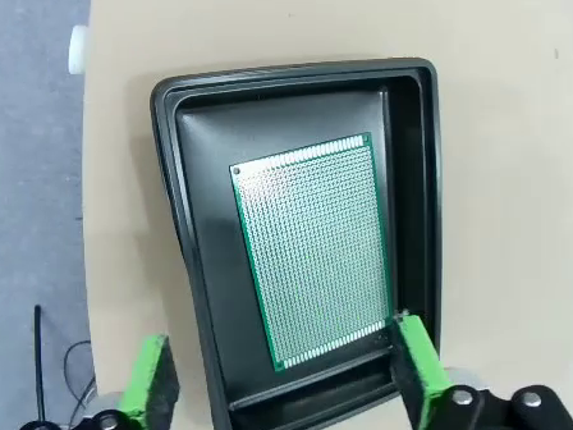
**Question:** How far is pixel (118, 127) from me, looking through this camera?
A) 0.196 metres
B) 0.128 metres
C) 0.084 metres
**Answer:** A

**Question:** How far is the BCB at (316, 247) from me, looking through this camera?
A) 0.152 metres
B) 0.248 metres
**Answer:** B

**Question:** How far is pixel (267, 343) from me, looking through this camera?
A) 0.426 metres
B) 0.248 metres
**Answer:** B

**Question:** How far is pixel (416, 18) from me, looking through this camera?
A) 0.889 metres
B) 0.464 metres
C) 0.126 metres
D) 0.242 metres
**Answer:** D

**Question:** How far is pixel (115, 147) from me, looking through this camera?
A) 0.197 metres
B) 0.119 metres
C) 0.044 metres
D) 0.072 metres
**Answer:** A

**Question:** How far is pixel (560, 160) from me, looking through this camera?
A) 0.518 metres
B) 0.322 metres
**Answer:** B

